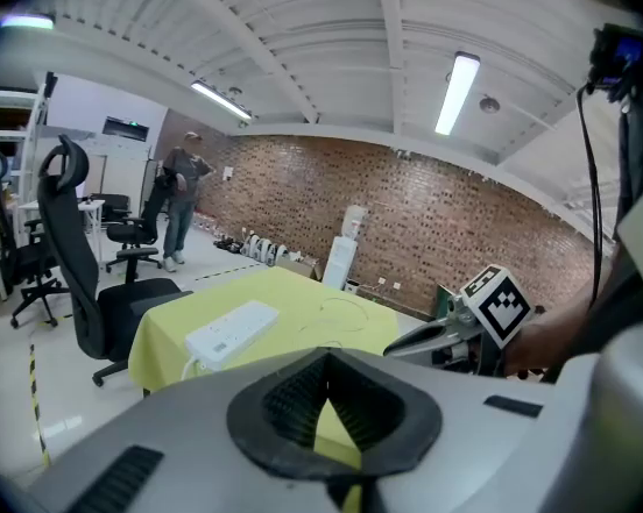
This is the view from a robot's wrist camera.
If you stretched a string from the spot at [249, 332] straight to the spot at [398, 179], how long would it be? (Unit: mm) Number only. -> 2819
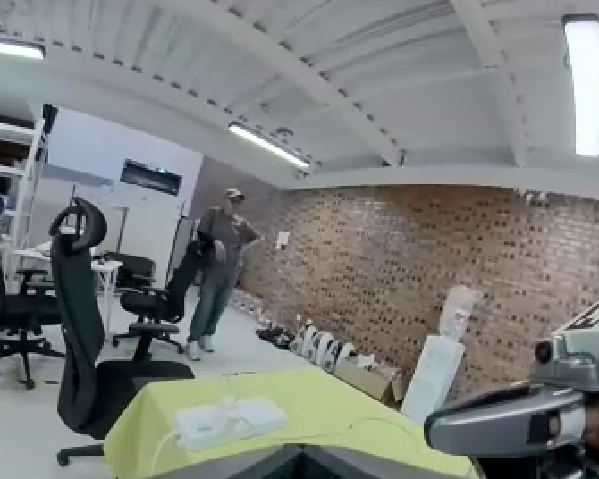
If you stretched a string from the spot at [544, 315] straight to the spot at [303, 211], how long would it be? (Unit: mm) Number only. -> 3610
